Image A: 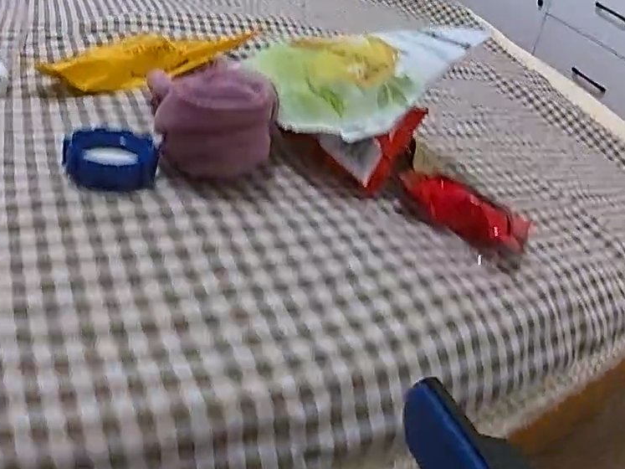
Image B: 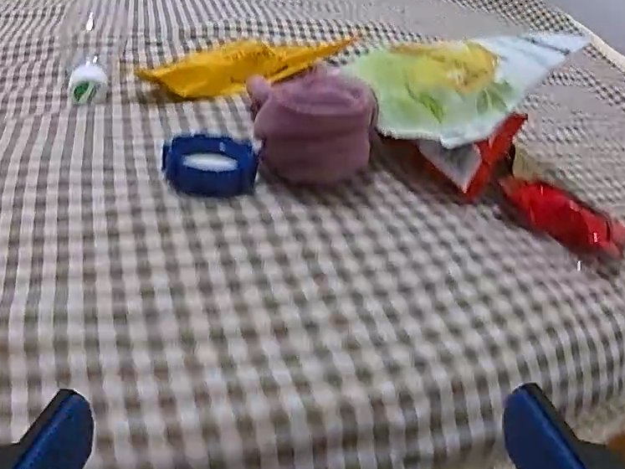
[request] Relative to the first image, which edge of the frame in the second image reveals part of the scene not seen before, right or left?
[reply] left
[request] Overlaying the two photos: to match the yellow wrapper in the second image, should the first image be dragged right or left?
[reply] right
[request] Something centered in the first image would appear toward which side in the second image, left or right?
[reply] right
